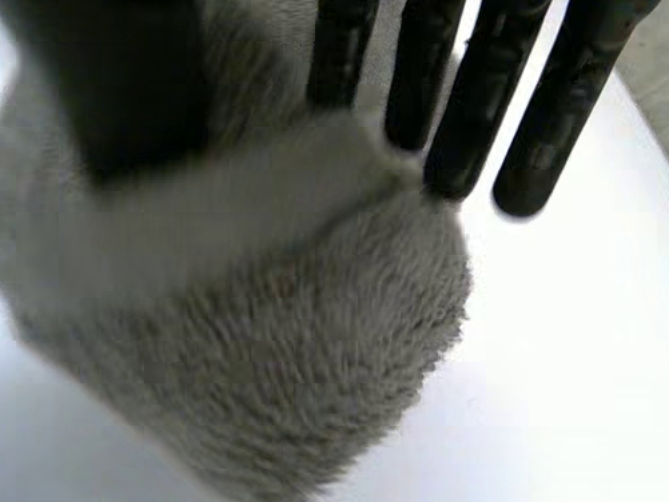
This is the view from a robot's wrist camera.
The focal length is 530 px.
> Where along the depth axis is the point at (604,433), counting from the camera, in meters? Roughly is fine.
0.39 meters
> Need the farther of the point at (633,298) and the point at (569,431) from the camera.
The point at (633,298)
> depth from camera for the point at (629,258)
Answer in meters. Roughly is fine.
0.47 meters
> Report the depth value at the point at (594,471). Answer in meters. Roughly is fine.
0.37 meters
> How far does the point at (660,337) lie from the point of view of this shot, in meters? Roughly is fine.
0.45 meters
> Report the depth value at the point at (662,78). Answer in meters. Roughly is fine.
0.58 meters
